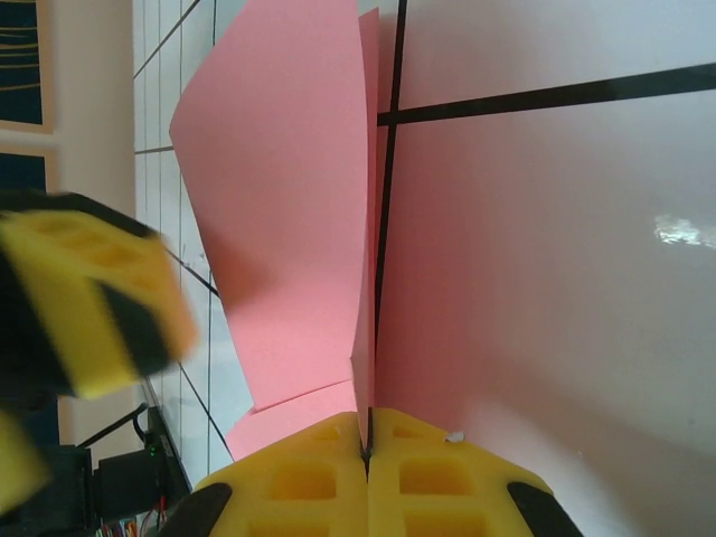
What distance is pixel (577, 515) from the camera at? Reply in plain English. The distance from the camera to pixel (577, 515) is 89 millimetres.
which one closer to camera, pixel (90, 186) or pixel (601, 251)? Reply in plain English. Of pixel (90, 186) and pixel (601, 251), the camera is closer to pixel (601, 251).
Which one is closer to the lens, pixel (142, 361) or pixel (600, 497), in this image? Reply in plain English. Weighing pixel (142, 361) against pixel (600, 497) for camera distance, the nearer is pixel (600, 497).
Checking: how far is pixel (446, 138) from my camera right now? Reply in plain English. Measured from the camera, pixel (446, 138) is 115 millimetres away.
